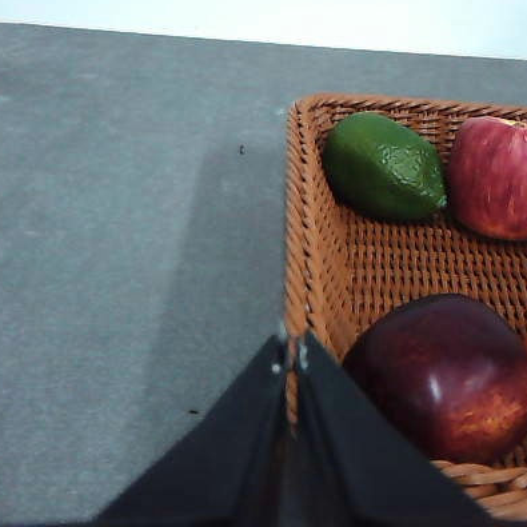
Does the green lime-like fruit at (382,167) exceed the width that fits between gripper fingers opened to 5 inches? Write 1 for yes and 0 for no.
0
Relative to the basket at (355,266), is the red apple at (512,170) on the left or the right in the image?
right
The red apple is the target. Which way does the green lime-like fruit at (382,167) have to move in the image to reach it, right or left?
right
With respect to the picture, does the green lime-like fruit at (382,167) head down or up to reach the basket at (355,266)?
down
